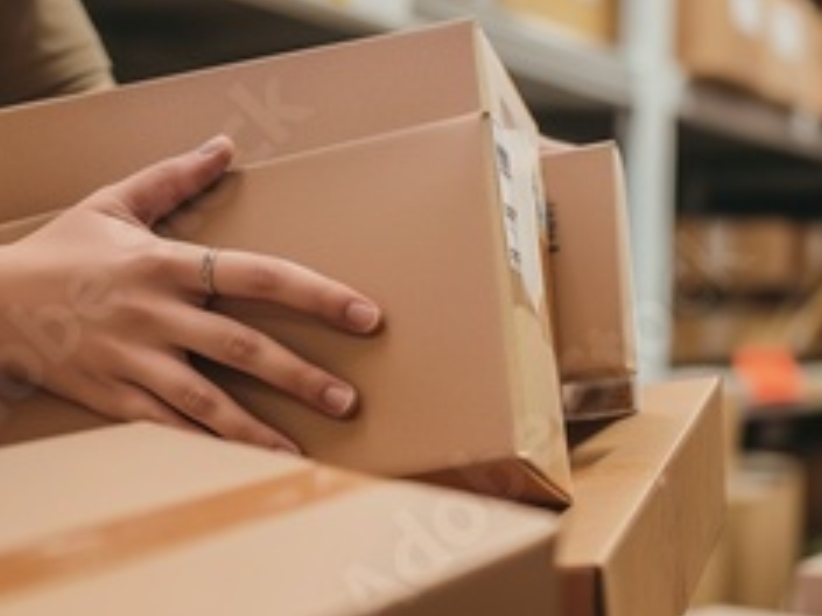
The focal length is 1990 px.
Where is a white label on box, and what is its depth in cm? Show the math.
Location: (522, 211)
Edge pixels: (508, 131), (536, 309)
Span in pixels = sqrt((536 - 508)^2 + (309 - 131)^2) = 180 px
Actual span: about 9.1 cm
Depth = focal length * actual span / span in pixels = 1990 * 9.1 / 180 = 100.6 cm
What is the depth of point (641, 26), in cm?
206.7
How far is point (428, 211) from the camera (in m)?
0.939
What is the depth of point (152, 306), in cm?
95.8
